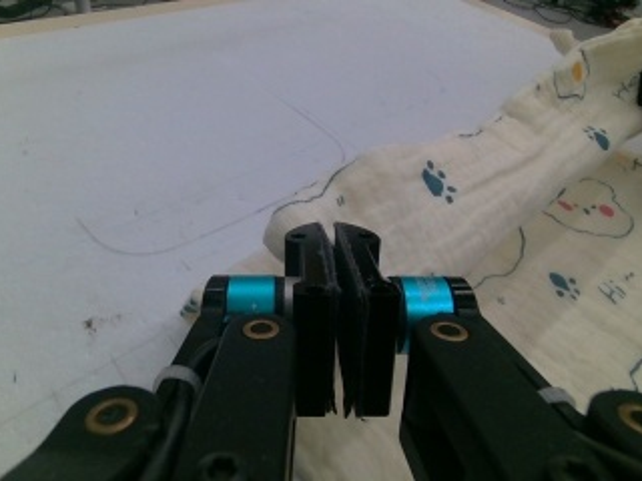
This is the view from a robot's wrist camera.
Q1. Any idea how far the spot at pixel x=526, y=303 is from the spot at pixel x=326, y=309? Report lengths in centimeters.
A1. About 14.5 centimeters.

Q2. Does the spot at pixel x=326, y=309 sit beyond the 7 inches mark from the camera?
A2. No.

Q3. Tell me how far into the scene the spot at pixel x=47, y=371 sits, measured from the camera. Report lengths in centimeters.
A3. About 13.4 centimeters.

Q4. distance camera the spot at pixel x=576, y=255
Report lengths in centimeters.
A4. About 22.3 centimeters.

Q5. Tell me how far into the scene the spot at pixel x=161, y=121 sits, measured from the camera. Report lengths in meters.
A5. About 0.241 meters.

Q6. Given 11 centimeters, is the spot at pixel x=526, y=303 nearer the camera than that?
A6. No.

